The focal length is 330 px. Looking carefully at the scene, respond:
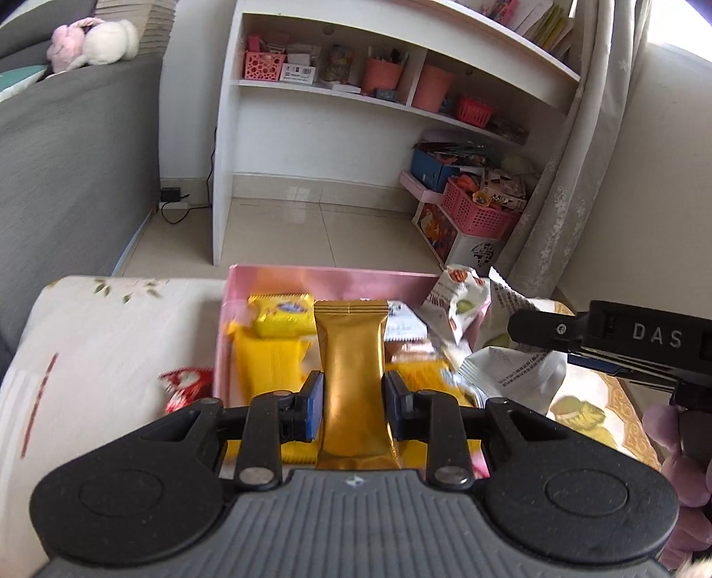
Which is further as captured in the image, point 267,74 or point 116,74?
point 267,74

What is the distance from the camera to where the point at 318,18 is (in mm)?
456

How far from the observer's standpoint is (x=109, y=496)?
0.043 m

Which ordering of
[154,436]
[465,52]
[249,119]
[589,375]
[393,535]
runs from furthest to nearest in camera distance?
[249,119], [465,52], [589,375], [154,436], [393,535]

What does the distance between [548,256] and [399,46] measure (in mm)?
759

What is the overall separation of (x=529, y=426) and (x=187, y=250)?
3.024 feet

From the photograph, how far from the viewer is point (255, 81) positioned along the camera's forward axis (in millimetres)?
695

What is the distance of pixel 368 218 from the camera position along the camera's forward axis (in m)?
1.201

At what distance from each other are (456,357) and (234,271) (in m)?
0.224

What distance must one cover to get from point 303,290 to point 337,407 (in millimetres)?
204

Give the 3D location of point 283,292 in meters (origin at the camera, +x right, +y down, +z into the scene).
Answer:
(-0.071, -0.010, 0.329)

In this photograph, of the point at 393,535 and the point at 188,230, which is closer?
the point at 393,535

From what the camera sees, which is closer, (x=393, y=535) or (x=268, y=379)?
(x=393, y=535)

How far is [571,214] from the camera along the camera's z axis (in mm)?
757

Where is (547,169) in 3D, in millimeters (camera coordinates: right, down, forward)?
(511, -351, 717)

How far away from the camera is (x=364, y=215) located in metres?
1.208

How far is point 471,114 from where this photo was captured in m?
0.880

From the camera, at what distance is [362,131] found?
1043mm

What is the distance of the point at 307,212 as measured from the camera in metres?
1.131

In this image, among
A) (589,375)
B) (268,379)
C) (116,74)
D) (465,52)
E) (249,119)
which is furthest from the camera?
(249,119)

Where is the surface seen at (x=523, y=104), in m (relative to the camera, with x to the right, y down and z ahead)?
(0.606, -0.707, 0.917)

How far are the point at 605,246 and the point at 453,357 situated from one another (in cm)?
83.8

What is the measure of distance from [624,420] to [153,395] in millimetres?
547
